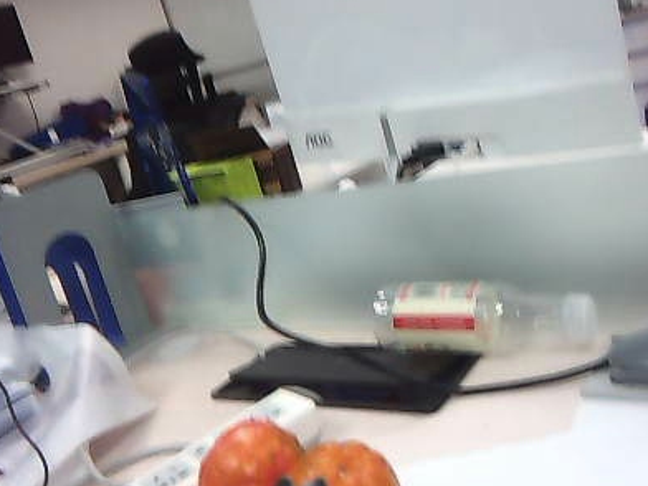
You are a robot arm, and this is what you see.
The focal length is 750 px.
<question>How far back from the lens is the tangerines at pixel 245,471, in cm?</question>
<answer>Roughly 51.1 cm</answer>
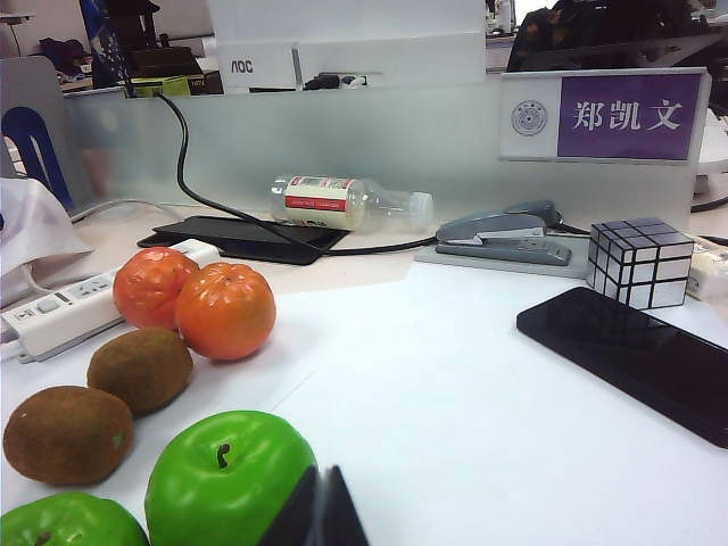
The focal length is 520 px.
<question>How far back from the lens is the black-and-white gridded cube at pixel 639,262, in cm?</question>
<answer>Roughly 40.9 cm</answer>
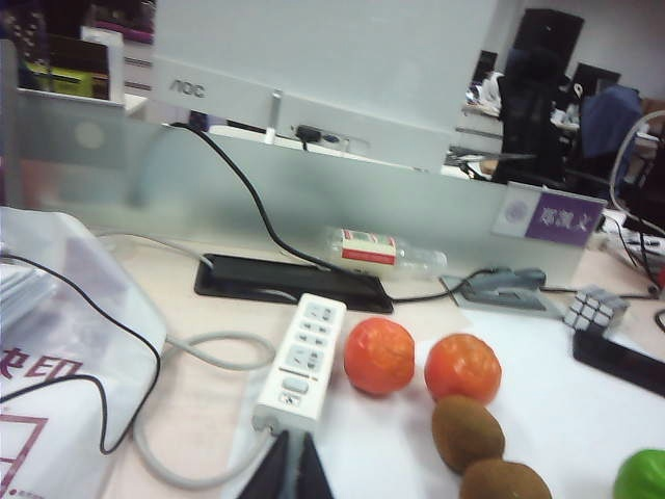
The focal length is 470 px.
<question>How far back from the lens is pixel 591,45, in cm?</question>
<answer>Roughly 513.5 cm</answer>
